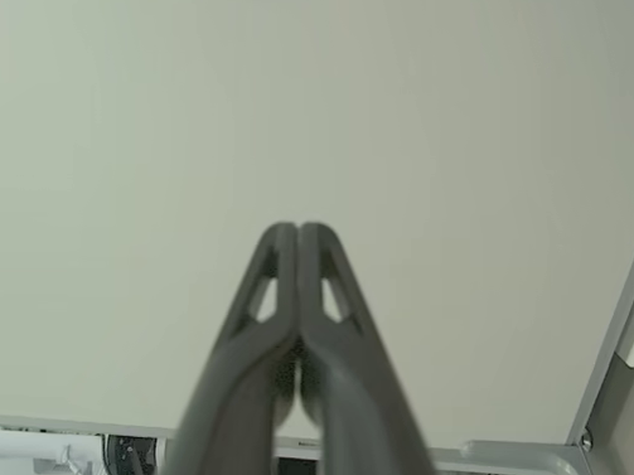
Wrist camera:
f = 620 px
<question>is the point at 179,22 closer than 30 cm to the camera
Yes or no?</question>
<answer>no</answer>
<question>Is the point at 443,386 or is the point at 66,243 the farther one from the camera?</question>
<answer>the point at 443,386</answer>
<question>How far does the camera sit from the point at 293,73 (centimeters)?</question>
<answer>71.2 cm</answer>
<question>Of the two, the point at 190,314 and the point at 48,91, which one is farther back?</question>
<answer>the point at 190,314</answer>
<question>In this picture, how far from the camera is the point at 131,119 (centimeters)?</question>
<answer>74.1 cm</answer>
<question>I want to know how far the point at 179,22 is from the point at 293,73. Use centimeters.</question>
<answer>13.9 cm</answer>
